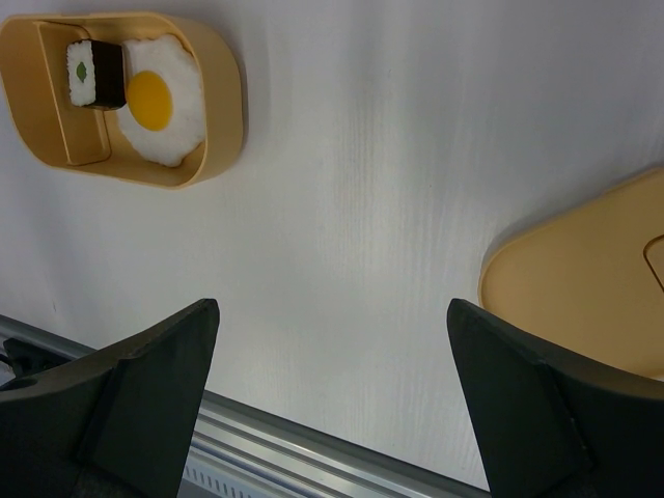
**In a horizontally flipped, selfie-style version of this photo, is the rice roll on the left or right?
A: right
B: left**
A

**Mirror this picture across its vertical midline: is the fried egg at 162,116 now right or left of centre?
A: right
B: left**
A

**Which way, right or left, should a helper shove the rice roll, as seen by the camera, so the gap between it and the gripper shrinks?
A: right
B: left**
A

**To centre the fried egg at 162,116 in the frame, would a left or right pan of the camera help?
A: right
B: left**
B

